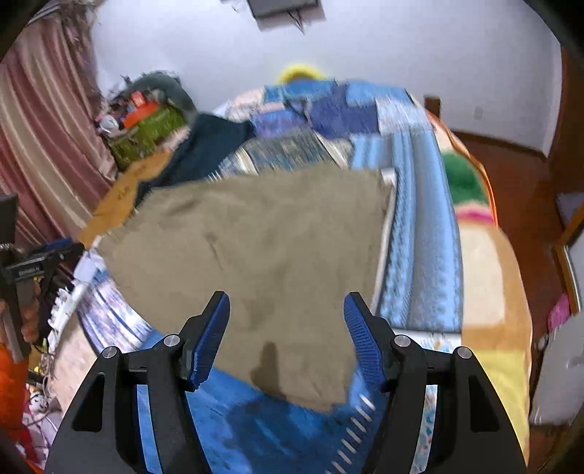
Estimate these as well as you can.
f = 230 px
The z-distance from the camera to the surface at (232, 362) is 0.154 meters.
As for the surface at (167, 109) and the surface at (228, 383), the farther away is the surface at (167, 109).
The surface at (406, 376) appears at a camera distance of 0.054 meters.
